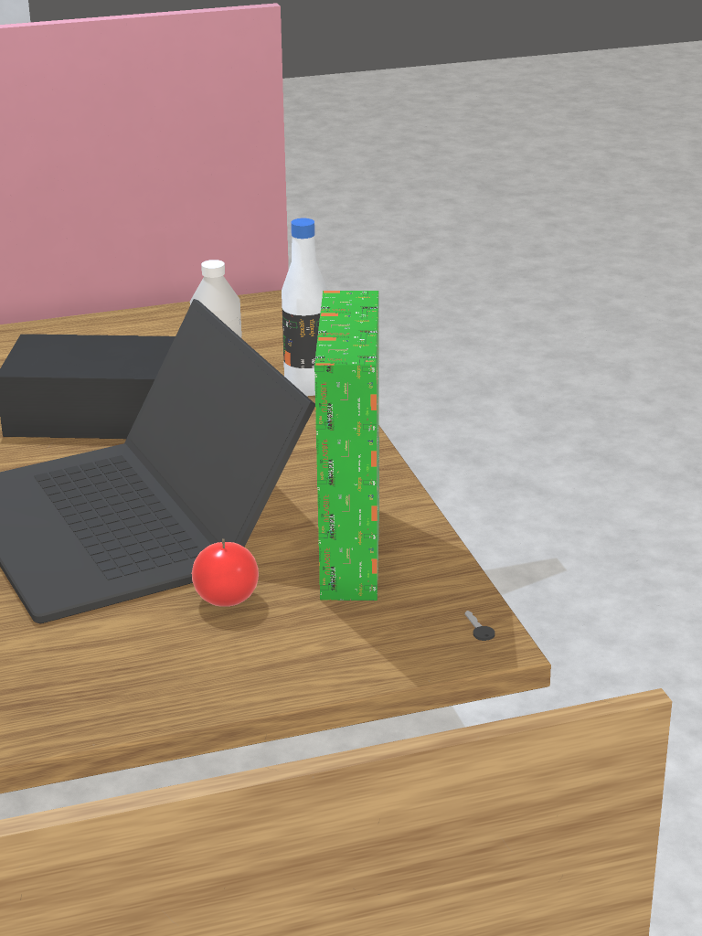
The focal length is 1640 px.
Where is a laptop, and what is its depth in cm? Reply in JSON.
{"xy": [154, 481], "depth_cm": 194.6}
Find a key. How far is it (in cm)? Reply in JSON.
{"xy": [479, 629], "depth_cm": 167.9}
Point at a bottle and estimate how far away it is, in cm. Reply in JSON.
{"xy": [302, 307], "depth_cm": 211.5}
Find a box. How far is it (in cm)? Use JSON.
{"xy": [78, 384], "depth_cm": 203.7}
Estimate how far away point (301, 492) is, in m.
1.943
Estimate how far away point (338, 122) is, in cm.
574.3
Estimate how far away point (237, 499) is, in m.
1.797
